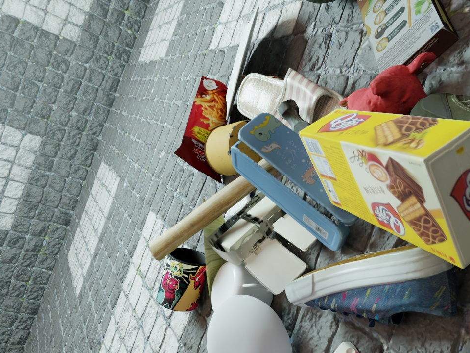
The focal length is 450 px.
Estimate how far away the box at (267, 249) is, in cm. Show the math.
Opposite edges: (232, 215), (302, 274)
Real span parallel to the image plane ≈ 13.9 cm
Apparent span = sqrt((302 - 232)^2 + (274 - 215)^2) = 92 px
Distance = focal length * real span / apparent span = 450 * 13.9 / 92 = 68.0 cm
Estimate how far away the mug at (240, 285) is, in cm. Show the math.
Opposite edges: (210, 294), (273, 294)
Real span parallel to the image plane ≈ 9.9 cm
Apparent span = 273 - 210 = 63 px
Distance = focal length * real span / apparent span = 450 * 9.9 / 63 = 70.7 cm
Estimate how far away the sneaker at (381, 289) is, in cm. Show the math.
Opposite edges: (287, 298), (453, 277)
Real span parallel to the image plane ≈ 18.9 cm
Apparent span = sqrt((453 - 287)^2 + (298 - 277)^2) = 167 px
Distance = focal length * real span / apparent span = 450 * 18.9 / 167 = 50.9 cm
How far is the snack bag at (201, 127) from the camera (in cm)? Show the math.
Opposite edges: (205, 76), (198, 170)
Real span parallel to the image plane ≈ 20.5 cm
Apparent span = sqrt((205 - 198)^2 + (170 - 76)^2) = 94 px
Distance = focal length * real span / apparent span = 450 * 20.5 / 94 = 98.1 cm
